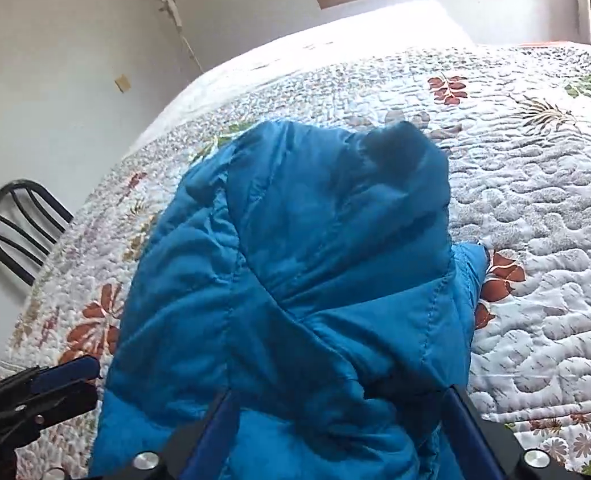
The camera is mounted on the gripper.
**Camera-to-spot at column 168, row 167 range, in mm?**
~628mm

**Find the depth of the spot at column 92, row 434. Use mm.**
~260mm

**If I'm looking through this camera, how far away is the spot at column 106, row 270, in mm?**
~468mm

